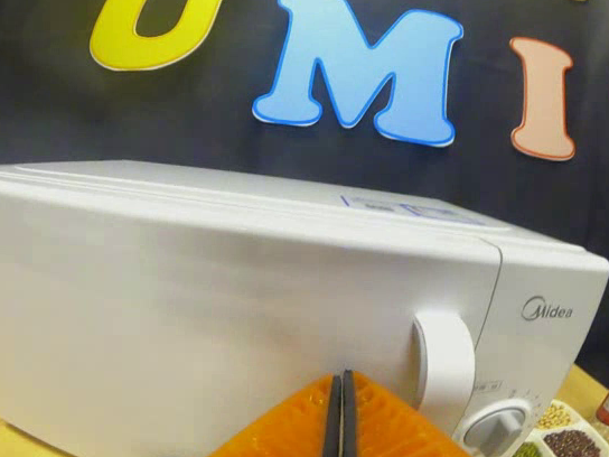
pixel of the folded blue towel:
not in view
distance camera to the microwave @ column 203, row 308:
0.138 m
